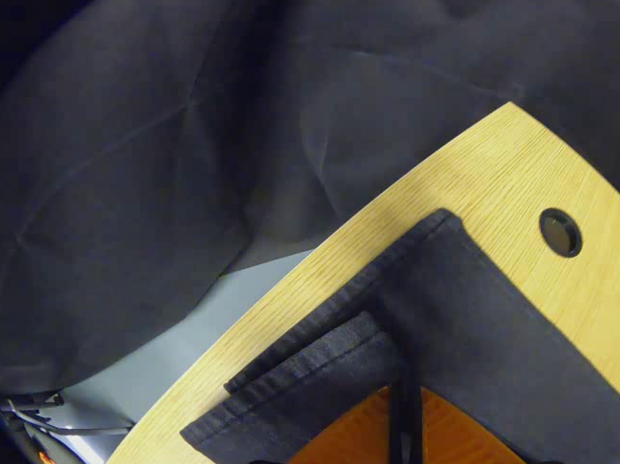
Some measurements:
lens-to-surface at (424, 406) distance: 9.9 centimetres
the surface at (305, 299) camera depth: 19.2 centimetres
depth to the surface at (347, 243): 20.4 centimetres
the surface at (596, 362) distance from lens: 15.0 centimetres
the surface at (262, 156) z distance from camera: 57.1 centimetres
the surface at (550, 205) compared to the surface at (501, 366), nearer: the surface at (501, 366)
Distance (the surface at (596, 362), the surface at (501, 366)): 11.6 centimetres
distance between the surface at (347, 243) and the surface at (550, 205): 19.5 centimetres
